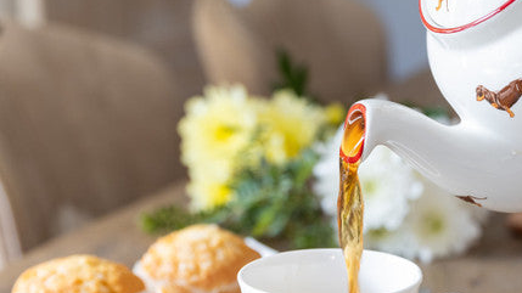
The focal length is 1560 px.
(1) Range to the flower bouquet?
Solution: From the viewpoint of this photo, the flower bouquet is 1150 millimetres away.
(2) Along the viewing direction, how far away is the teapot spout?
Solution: The camera is separated from the teapot spout by 734 millimetres.
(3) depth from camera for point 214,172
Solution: In camera coordinates, point 214,172 has a depth of 1191 millimetres.
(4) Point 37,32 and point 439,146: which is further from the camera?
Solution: Of point 37,32 and point 439,146, the more remote from the camera is point 37,32.
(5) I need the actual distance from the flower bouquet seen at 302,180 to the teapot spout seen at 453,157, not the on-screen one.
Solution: The real-world distance between the flower bouquet seen at 302,180 and the teapot spout seen at 453,157 is approximately 427 millimetres.
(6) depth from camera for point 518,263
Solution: The camera sees point 518,263 at a depth of 1108 millimetres.
